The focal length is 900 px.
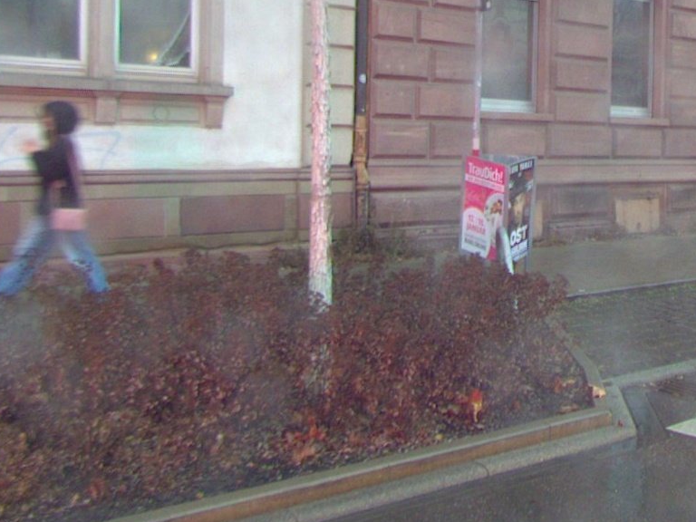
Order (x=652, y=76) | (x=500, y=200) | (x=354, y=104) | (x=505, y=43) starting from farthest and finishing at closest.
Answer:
1. (x=652, y=76)
2. (x=505, y=43)
3. (x=354, y=104)
4. (x=500, y=200)

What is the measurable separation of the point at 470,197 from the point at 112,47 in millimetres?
3654

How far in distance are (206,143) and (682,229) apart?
23.1 feet

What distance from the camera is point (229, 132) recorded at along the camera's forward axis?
31.3ft

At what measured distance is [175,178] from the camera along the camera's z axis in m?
9.29

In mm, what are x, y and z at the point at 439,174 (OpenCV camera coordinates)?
(1066, -968, 10569)

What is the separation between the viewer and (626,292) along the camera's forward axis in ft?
28.0

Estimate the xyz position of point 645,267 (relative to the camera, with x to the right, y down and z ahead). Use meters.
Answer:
(3.24, 0.11, 9.53)

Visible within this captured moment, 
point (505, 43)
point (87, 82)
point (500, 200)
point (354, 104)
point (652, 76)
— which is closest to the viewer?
point (500, 200)

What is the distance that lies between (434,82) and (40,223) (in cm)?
472

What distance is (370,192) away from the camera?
1020 cm

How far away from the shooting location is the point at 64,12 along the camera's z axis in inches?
348

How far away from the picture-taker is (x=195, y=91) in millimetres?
9252

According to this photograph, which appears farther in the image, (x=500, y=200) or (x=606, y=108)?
(x=606, y=108)

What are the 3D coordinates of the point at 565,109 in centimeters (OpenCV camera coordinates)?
(286, -190, 1149)

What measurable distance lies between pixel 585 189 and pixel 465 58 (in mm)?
2541

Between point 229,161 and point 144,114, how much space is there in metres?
0.94

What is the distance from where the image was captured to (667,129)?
492 inches

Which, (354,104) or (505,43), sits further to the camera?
(505,43)

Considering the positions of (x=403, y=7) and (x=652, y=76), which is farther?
(x=652, y=76)

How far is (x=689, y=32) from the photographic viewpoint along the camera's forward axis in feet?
41.1

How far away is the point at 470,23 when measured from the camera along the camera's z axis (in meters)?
10.6

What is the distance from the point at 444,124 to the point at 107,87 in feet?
12.3
